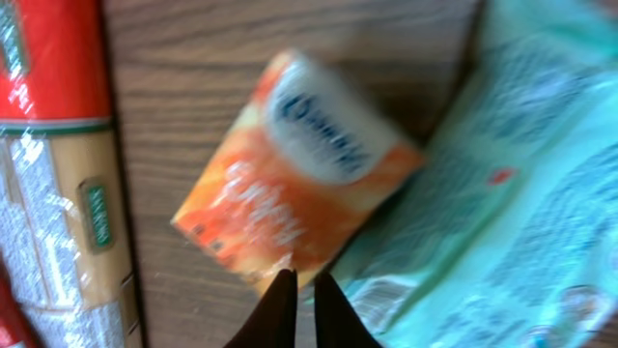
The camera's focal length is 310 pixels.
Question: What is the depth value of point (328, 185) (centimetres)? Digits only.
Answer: 9.1

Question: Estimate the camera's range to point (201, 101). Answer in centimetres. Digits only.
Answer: 12.5

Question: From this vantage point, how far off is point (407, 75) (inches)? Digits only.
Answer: 4.1

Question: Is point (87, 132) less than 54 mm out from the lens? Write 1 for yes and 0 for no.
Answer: 0

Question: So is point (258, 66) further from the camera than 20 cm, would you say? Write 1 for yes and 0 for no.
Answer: 0

